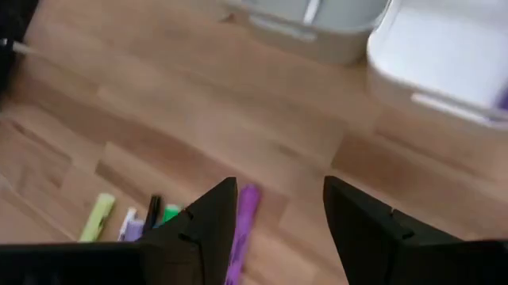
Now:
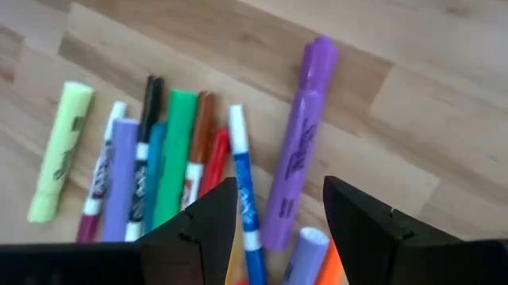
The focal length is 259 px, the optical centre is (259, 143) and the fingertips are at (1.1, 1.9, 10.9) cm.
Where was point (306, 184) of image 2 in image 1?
[244, 269]
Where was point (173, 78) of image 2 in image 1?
[167, 195]
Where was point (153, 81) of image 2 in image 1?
[155, 196]
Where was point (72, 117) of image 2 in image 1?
[101, 216]
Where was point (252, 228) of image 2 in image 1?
out of view
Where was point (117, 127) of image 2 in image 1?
[130, 226]
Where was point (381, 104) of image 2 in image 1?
[285, 221]
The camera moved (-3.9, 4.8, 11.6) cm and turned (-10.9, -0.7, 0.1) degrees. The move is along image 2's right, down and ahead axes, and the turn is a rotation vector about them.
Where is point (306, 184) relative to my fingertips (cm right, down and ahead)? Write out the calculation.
Match in image 1: (244, 269)
Lens distortion: small
With the camera's turn undone = (244, 269) rotated by (10.9, 0.7, -0.1) degrees = (248, 213)
Shift in x = 248 - 306 = -58 px
Pixels from centre = 248 - 259 = -11 px
Depth = (focal length · move right - pixels from centre · move ahead) / shift = (259 · (-3.9) - (-11) · 11.6) / (-58) = (-1010.1 - (-127.6)) / (-58) = -882.5 / (-58) = 15.2 cm
Right of the camera = (x - centre x) · depth / focal length = (306 - 259) · 15.2 / 259 = 2.8 cm
Down from the camera = (y - centre y) · depth / focal length = (184 - 143) · 15.2 / 259 = 2.4 cm
Offset = (right, down, depth) - fingertips = (2.8, 2.4, 15.2) - (1.1, 1.9, 10.9) = (1.7, 0.5, 4.3) cm
Between the fingers? no
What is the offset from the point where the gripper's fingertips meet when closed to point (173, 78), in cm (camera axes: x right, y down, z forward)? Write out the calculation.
Match in image 1: (167, 195)
Lens distortion: small
With the camera's turn undone = (167, 195) rotated by (10.9, 0.7, -0.1) degrees = (172, 145)
Shift in y = 145 - 78 = 67 px
Pixels from centre = 145 - 143 = 2 px
Depth = (focal length · move down - pixels from centre · move ahead) / shift = (259 · 4.8 - 2 · 11.6) / 67 = (1243.2 - 23.2) / 67 = 1220 / 67 = 18.2 cm
Right of the camera = (x - centre x) · depth / focal length = (173 - 259) · 18.2 / 259 = -6.0 cm
Down from the camera = (y - centre y) · depth / focal length = (78 - 143) · 18.2 / 259 = -4.6 cm
Offset = (right, down, depth) - fingertips = (-6.0, -4.6, 18.2) - (1.1, 1.9, 10.9) = (-7.1, -6.5, 7.3) cm
Between the fingers? no
